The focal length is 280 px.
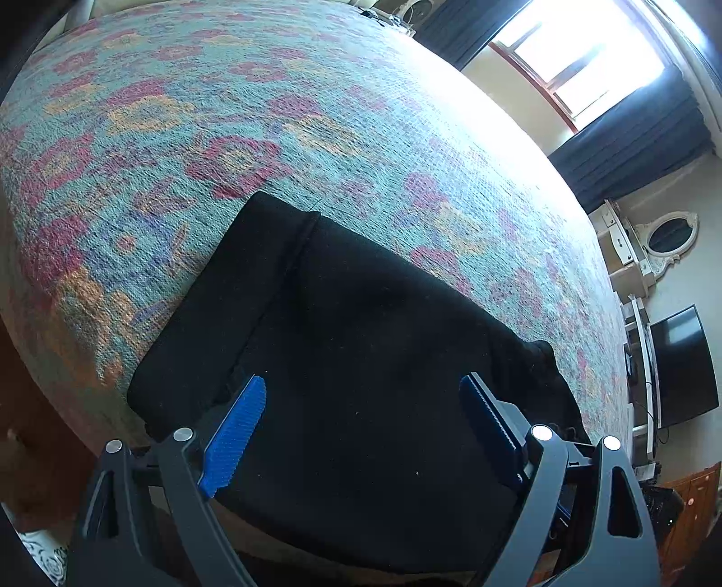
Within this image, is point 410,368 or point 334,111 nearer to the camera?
point 410,368

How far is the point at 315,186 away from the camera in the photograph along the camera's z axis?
219 mm

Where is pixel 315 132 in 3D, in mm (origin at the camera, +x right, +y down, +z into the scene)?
(-47, -179, 249)

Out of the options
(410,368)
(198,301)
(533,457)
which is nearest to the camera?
(533,457)

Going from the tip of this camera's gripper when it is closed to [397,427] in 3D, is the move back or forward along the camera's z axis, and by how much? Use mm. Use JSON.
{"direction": "forward", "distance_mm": 36}

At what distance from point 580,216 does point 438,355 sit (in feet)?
4.58

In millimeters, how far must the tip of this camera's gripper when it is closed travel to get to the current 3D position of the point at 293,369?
43

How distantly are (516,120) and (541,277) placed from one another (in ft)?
9.66

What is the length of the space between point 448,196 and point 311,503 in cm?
34.4

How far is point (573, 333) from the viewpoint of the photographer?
1.349 feet

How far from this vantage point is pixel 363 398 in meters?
0.16

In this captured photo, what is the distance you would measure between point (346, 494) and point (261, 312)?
0.12 metres

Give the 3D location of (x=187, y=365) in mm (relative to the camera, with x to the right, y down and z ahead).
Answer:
(-88, 31, 120)

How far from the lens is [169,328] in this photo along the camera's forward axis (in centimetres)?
12.2

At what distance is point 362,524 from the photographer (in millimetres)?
130

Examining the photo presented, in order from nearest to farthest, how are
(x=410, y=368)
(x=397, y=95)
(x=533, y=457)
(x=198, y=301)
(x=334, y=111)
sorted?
(x=533, y=457) → (x=198, y=301) → (x=410, y=368) → (x=334, y=111) → (x=397, y=95)

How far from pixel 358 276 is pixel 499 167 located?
1.708 feet

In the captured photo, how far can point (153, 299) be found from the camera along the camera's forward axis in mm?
128

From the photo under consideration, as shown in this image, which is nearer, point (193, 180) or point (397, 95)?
point (193, 180)

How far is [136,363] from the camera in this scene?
111mm

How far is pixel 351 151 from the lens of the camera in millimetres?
262

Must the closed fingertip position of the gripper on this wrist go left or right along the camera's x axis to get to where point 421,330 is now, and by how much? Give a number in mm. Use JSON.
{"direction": "right", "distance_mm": 45}

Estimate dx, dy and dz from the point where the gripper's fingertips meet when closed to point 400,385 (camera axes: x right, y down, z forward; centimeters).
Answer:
(2.7, 1.9, 4.9)

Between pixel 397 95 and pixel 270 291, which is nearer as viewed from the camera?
pixel 270 291

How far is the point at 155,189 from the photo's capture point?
146 millimetres

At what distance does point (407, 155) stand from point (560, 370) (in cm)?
37.4

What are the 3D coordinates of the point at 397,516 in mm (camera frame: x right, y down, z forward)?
(24, 137, 141)
